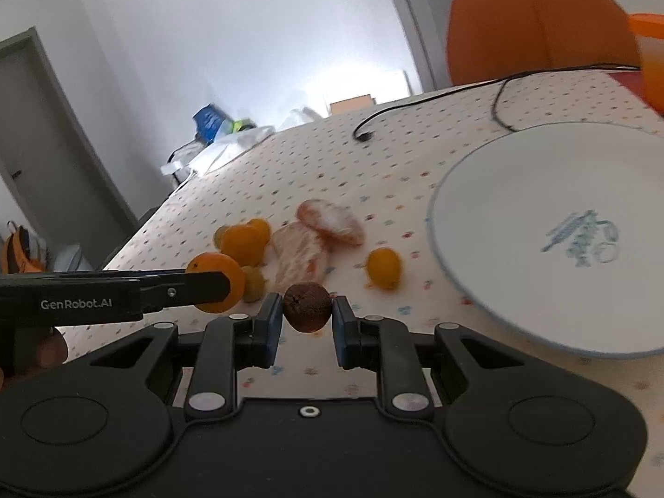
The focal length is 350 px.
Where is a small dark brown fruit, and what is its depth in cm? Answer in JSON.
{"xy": [307, 307], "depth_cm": 12.6}
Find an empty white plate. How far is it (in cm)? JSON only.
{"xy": [528, 238], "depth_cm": 18.5}
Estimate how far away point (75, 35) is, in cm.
191.2
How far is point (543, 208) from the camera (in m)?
0.196
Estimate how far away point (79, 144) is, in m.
2.272
